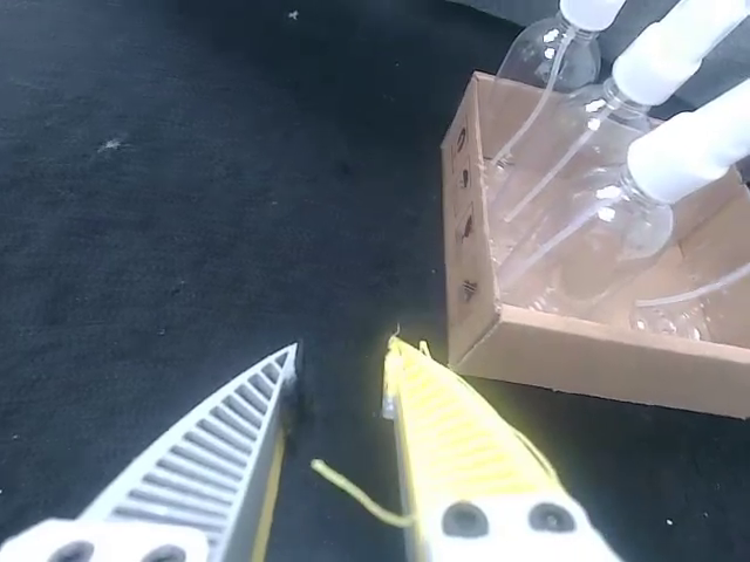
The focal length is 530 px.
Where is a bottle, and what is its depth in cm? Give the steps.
Pixel: (605, 233)
Opposite edges: (608, 169), (669, 242)
Span in the image = √((669 − 608)² + (242 − 169)²) = 95 px
True span ≈ 3.5 cm
Distance = focal length × true span ÷ span in the image = 530 × 3.5 ÷ 95 = 19.5 cm
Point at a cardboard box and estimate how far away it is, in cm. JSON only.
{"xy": [498, 340], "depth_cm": 20.8}
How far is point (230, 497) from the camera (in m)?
0.084
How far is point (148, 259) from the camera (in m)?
0.230
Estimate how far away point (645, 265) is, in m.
0.194
